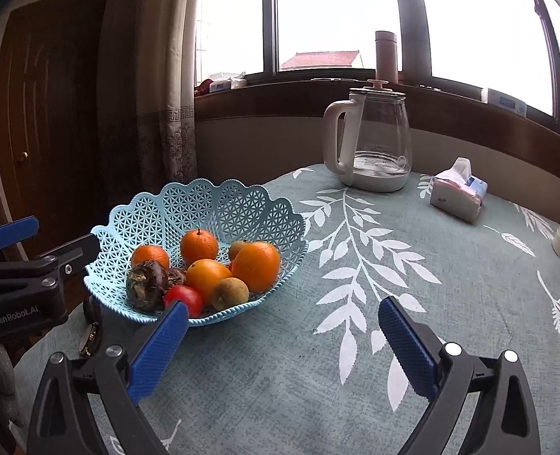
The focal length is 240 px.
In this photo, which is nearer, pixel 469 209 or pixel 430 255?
pixel 430 255

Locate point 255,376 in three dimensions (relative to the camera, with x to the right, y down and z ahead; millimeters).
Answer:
(-17, 102, 140)

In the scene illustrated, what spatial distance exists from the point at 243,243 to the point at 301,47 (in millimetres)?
848

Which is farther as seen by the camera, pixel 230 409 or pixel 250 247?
pixel 250 247

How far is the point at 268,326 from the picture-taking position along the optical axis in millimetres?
182

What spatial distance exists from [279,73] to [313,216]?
73.2cm

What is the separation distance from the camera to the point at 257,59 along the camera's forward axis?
81.2cm

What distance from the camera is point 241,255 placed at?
185 millimetres

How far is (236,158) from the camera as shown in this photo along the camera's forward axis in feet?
2.899

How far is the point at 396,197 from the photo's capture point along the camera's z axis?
0.384 meters

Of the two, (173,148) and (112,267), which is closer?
(112,267)

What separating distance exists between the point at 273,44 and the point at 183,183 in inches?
26.44

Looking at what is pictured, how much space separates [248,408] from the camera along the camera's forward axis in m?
0.118

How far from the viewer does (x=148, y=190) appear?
989 millimetres

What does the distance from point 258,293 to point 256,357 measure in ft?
0.166

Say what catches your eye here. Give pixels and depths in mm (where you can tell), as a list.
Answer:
- dark wrinkled fruit (146, 280): 159 mm
- tissue pack (459, 196): 305 mm
- glass kettle (374, 140)
- light blue lattice basket (216, 205): 298 mm

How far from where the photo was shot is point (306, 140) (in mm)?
697

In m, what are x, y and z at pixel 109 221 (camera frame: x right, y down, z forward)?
(-0.190, -0.008, 0.215)
